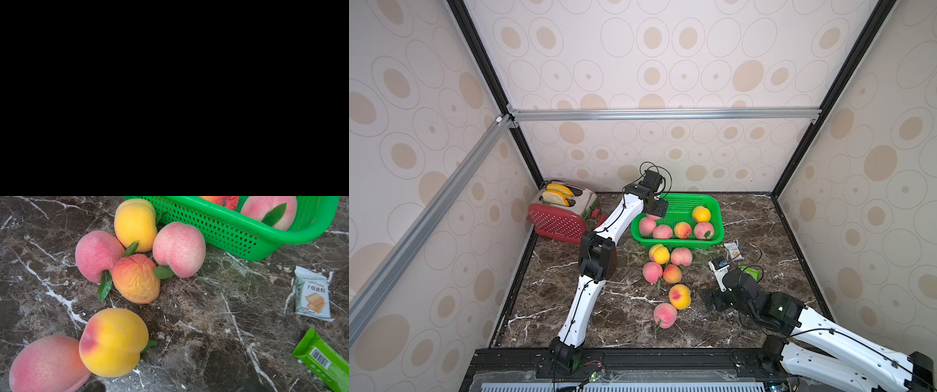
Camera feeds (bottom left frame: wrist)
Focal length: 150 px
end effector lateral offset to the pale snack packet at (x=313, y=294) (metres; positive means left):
-0.222
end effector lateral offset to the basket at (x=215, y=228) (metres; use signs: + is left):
-0.062
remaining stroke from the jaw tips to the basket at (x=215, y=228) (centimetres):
19.4
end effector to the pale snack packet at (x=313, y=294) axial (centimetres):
15.7
